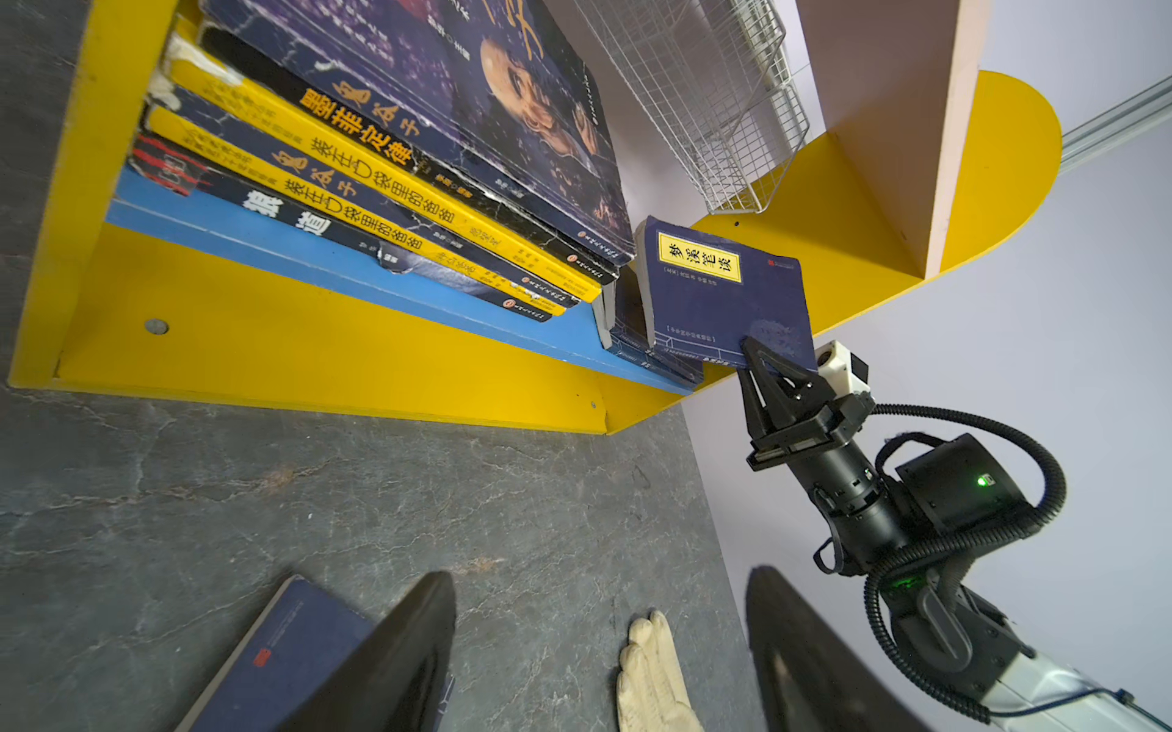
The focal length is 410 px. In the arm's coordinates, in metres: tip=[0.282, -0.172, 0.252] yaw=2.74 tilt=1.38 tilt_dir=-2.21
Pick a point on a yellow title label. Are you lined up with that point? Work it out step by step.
Yellow title label: at (246, 100)
Where the gripper would land if it went straight down: (223, 711)
Gap right in the image ~ -0.120 m (measured in the arm's xy plane; from this camera angle, the point appears right of the landing spot)
Gap up in the image ~ 0.119 m
Image right, in the arm's axes = (cos(yaw), sin(yaw)) = (cos(2.74), sin(2.74)) = (-0.920, 0.391)
Image up, in the arm's axes = (-sin(yaw), cos(yaw)) = (-0.391, -0.920)
Move = gap right * image right + gap up * image up = -0.120 * (-0.920, 0.391) + 0.119 * (-0.391, -0.920) = (0.064, -0.156) m
Target = tip + move = (0.282, -0.172) + (0.064, -0.156) = (0.346, -0.328) m
Distance to move = sqrt(0.064**2 + (-0.156)**2) = 0.169 m
Lined up (within 0.02 m)? 0.169 >= 0.02, so no
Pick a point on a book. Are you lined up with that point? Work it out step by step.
Book: at (722, 291)
Where the gripper would land if it went straight down: (223, 711)
Gap right in the image ~ 0.167 m
Gap up in the image ~ 0.276 m
Image right, in the arm's axes = (cos(yaw), sin(yaw)) = (cos(2.74), sin(2.74)) = (-0.920, 0.391)
Image up, in the arm's axes = (-sin(yaw), cos(yaw)) = (-0.391, -0.920)
Move = gap right * image right + gap up * image up = 0.167 * (-0.920, 0.391) + 0.276 * (-0.391, -0.920) = (-0.262, -0.189) m
Target = tip + move = (0.282, -0.172) + (-0.262, -0.189) = (0.020, -0.361) m
Distance to move = sqrt((-0.262)**2 + (-0.189)**2) = 0.323 m
Lined up (within 0.02 m)? 0.323 >= 0.02, so no
